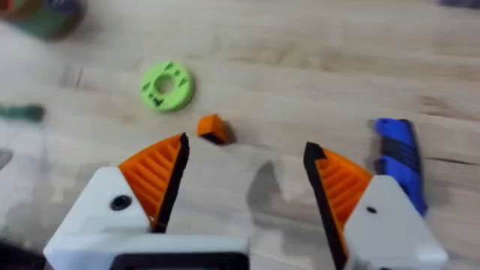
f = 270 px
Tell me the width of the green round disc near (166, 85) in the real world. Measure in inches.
3.6 inches
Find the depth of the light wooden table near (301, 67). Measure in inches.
16.8 inches
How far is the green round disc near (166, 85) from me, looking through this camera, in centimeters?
46.1 centimeters
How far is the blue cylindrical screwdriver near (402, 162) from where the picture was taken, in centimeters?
33.3 centimeters
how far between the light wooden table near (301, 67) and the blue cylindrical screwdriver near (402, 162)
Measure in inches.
7.7 inches
